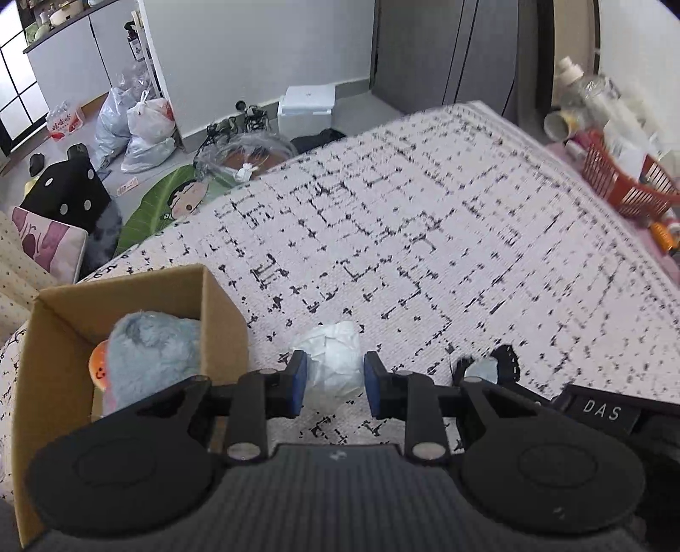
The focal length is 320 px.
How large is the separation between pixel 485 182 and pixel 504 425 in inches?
12.59

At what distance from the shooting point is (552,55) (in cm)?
35.2

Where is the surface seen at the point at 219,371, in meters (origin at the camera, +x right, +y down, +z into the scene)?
(-0.061, 0.046, 0.152)

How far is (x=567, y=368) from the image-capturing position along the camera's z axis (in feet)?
0.699

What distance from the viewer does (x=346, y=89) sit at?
125.0 cm

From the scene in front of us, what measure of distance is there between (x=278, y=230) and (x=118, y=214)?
0.966m

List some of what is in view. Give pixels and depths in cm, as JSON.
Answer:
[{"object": "white wad", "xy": [332, 361], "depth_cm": 13.7}, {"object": "cardboard box", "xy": [128, 306], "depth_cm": 18.1}, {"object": "blue plush toy", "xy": [149, 353], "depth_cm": 14.6}]

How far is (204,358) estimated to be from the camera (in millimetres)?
139

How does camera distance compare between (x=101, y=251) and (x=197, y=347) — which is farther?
(x=101, y=251)

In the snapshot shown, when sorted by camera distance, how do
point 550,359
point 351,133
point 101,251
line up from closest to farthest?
point 550,359, point 101,251, point 351,133

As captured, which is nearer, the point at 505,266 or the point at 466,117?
the point at 505,266

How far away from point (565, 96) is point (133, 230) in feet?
3.930

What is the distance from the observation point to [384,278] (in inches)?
10.38

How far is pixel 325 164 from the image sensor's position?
331mm

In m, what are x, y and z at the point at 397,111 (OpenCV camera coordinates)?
(0.268, -0.752, 1.225)

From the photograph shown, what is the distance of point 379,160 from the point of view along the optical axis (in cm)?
33.2

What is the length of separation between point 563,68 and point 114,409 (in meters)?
0.733

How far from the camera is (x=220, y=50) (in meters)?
0.831
